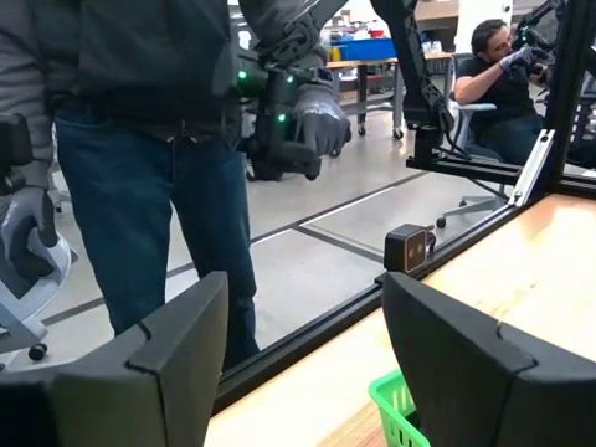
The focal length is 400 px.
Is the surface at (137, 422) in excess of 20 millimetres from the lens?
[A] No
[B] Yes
B
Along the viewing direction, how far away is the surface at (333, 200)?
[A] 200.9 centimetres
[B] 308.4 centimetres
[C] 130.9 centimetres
B
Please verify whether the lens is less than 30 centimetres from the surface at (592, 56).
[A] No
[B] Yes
A
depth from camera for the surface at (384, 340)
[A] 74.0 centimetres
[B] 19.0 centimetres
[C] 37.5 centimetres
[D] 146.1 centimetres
C
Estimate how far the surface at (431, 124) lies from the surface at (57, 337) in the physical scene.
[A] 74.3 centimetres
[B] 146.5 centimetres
B
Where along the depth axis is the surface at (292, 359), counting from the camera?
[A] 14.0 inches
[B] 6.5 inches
A
